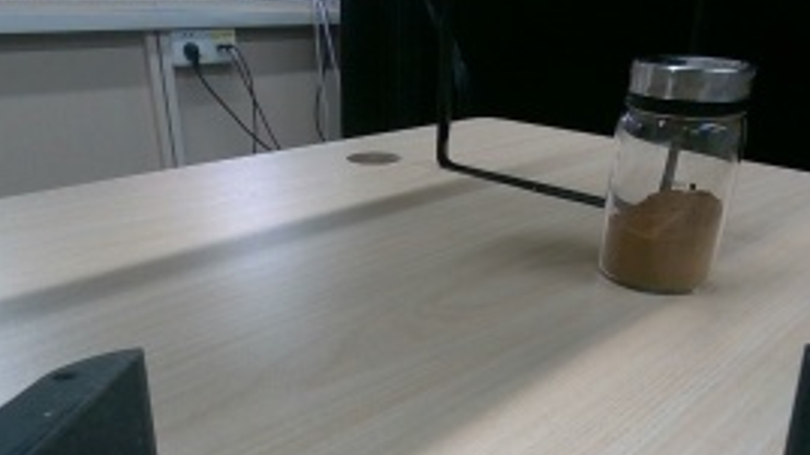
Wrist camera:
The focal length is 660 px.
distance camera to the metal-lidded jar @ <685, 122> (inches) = 11.6
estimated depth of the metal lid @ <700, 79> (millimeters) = 285
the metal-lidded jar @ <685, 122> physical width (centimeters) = 5.6
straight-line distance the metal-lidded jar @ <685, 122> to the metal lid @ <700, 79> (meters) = 0.018
